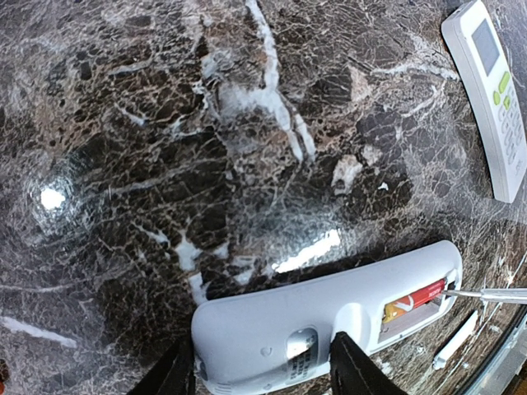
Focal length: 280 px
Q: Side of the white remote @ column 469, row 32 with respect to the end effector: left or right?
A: Right.
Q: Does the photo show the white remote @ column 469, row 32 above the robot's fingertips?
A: Yes.
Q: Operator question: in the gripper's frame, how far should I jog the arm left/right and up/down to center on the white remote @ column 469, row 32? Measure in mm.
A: Right 114 millimetres, up 127 millimetres.
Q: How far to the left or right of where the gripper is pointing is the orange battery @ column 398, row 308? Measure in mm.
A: Right 58 millimetres.
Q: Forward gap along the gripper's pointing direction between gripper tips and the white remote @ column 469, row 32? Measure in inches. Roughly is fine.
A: 3 inches.
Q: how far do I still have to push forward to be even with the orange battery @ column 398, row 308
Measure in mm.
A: 14 millimetres.
